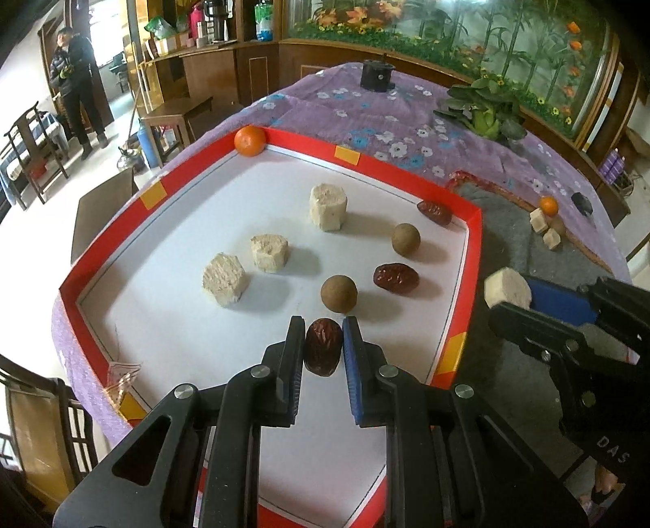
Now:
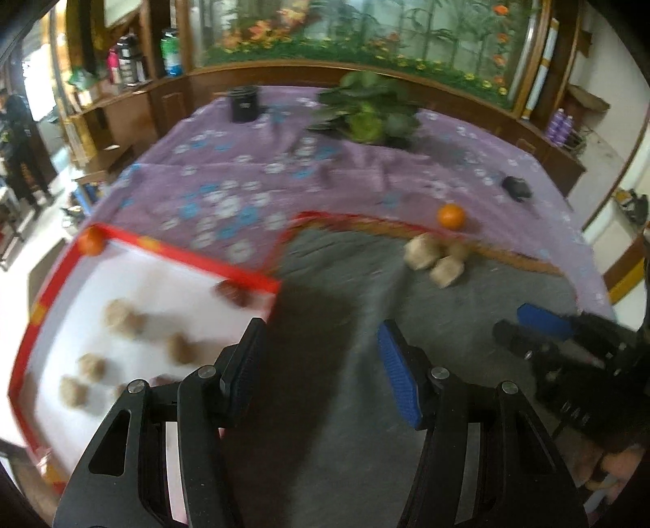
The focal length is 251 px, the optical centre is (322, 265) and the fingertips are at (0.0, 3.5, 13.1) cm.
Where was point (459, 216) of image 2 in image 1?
[554, 206]
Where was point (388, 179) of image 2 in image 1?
[504, 168]
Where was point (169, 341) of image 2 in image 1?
[400, 231]
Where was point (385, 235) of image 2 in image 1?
[515, 203]
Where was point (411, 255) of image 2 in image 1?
[534, 219]
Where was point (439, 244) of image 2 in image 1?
[546, 220]
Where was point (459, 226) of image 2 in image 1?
[554, 213]
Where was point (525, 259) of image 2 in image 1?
[590, 252]
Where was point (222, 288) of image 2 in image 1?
[430, 204]
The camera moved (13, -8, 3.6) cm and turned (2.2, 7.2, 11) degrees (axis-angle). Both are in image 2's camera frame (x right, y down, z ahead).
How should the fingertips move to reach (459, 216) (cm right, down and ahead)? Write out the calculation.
Match in image 1: (554, 206)
Lens distortion: too large to triangulate
Depth by eye ≈ 23.8 cm
Right of the camera ≈ 14.8 cm
Down from the camera ≈ -5.3 cm
Offset = (right, down, depth) - fingertips = (14.8, -5.3, 23.8) - (0.0, 3.5, 13.1) = (14.8, -8.8, 10.7) cm
Between the fingers? no
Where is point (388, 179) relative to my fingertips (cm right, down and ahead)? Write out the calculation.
Match in image 1: (504, 168)
Lens distortion: too large to triangulate
Depth by eye ≈ 29.5 cm
Right of the camera ≈ 8.4 cm
Down from the camera ≈ -10.8 cm
Offset = (right, down, depth) - fingertips = (8.4, -10.8, 29.5) - (0.0, 3.5, 13.1) = (8.4, -14.3, 16.4) cm
Between the fingers? no
